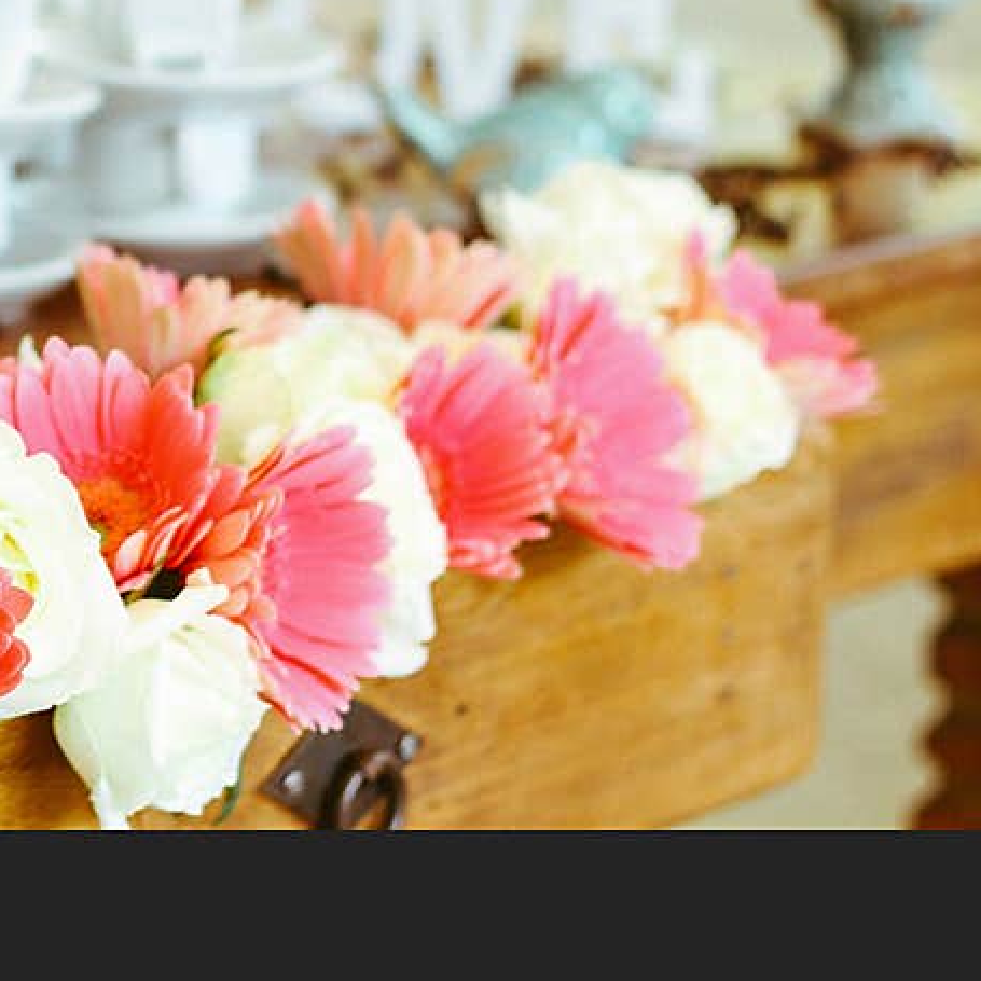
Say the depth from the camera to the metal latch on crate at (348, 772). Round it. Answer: I'd say 120 cm.
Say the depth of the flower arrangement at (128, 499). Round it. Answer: I'd say 112 cm.
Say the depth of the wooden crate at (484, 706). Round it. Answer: I'd say 126 cm.
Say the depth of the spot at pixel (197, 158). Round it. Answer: I'd say 145 cm.
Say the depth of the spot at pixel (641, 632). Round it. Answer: I'd say 131 cm.
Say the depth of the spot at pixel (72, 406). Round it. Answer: I'd say 112 cm.
